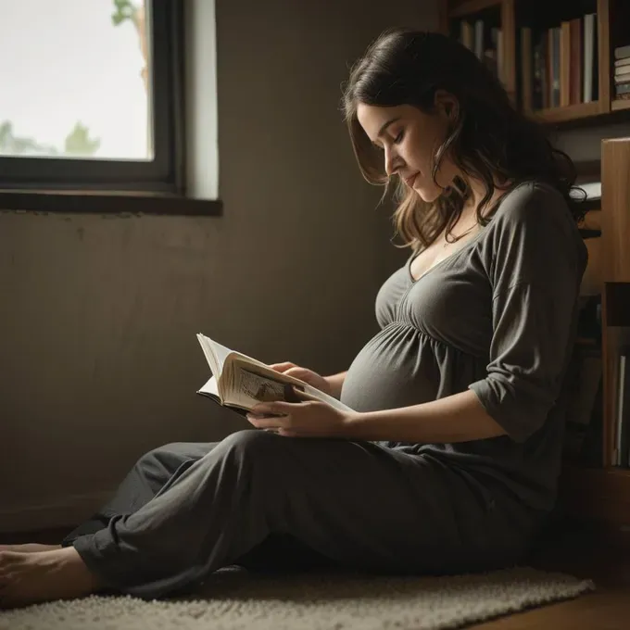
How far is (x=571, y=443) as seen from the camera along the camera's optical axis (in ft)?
6.18

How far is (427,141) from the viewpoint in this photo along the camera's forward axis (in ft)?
5.08

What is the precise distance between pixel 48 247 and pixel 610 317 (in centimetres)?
117

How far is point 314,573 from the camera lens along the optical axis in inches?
60.2

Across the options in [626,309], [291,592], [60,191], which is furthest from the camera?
[60,191]

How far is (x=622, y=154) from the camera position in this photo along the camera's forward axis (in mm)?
1681

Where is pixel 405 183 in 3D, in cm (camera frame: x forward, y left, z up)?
(167, -16, 24)

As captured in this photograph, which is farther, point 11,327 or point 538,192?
point 11,327

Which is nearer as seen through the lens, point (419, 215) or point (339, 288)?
point (419, 215)

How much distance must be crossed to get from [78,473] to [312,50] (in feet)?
3.81

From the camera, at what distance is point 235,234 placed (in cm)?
220

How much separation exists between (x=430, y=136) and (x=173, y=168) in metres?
0.92

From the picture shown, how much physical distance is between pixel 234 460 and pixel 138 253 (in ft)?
2.78

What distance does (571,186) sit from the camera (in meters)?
1.60

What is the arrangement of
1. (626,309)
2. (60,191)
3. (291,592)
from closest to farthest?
(291,592) → (626,309) → (60,191)

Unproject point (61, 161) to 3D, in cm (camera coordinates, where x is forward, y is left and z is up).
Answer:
(215, 59, 36)

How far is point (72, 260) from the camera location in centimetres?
202

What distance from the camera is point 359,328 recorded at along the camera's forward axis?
239cm

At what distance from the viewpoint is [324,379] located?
181 cm

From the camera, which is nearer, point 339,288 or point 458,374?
point 458,374

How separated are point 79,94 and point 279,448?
1.21 m

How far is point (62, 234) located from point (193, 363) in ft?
1.38

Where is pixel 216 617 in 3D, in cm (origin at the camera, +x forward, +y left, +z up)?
(130, 14, -43)
